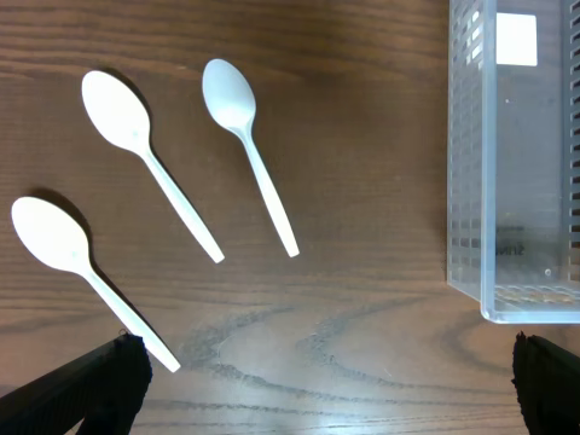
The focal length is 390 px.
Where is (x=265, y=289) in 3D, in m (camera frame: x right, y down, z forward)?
(-0.019, 0.057, 0.312)

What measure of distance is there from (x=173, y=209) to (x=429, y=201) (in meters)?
0.205

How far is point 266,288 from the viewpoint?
31.2 cm

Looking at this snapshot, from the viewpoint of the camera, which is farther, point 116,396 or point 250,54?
point 250,54

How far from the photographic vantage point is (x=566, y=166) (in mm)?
311

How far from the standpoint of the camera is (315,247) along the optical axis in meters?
0.314

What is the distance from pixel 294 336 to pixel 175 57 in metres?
0.239

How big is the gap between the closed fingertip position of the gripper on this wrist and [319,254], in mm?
219

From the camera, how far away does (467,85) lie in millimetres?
270

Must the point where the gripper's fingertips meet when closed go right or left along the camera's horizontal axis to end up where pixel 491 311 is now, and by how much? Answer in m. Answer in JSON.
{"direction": "right", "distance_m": 0.112}

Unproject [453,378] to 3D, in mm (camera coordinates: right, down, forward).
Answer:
(135, 133, 311)

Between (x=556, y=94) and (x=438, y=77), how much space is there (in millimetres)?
107

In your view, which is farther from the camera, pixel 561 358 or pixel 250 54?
pixel 250 54

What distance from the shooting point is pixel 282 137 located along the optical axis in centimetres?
31.6

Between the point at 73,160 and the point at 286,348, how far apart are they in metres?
0.219

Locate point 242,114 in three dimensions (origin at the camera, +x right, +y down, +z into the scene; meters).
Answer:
(-0.037, -0.081, 0.312)

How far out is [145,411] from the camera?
1.012 feet

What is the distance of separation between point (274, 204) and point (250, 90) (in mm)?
93

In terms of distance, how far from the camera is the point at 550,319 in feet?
0.714

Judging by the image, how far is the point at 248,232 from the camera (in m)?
0.314

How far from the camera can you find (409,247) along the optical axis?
0.314 metres

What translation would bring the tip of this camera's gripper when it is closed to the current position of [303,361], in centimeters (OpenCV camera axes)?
(0.3, 8.0, 21.6)

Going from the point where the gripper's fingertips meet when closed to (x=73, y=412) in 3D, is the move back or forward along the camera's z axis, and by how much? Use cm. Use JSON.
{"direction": "back", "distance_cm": 2.2}

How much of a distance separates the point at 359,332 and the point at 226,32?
0.263 metres

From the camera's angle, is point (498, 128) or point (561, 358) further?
point (498, 128)
